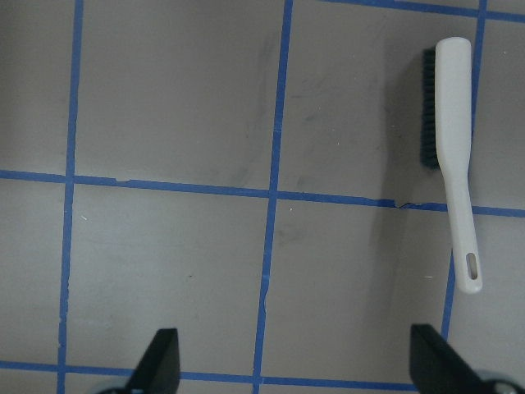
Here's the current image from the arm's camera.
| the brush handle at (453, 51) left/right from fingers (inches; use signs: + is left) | -7.5 |
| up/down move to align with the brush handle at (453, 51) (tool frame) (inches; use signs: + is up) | +7.6 |
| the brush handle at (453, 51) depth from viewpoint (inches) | 16.1 |
